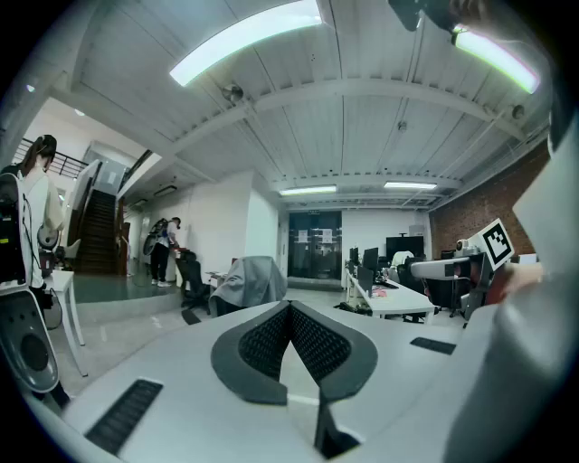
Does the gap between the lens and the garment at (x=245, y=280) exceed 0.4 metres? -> Yep
